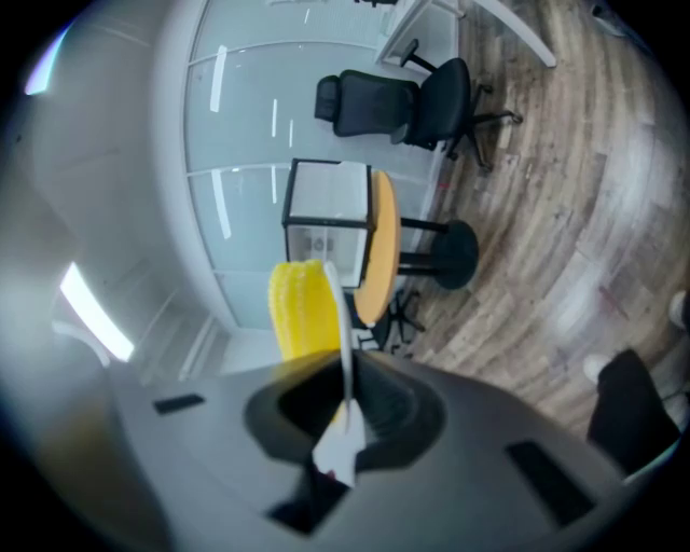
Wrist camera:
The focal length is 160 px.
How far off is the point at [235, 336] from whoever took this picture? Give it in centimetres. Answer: approximately 228.3 cm
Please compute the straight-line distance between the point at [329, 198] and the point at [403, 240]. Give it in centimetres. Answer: approximately 104.7 cm
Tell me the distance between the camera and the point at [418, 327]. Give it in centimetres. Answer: approximately 148.0 cm
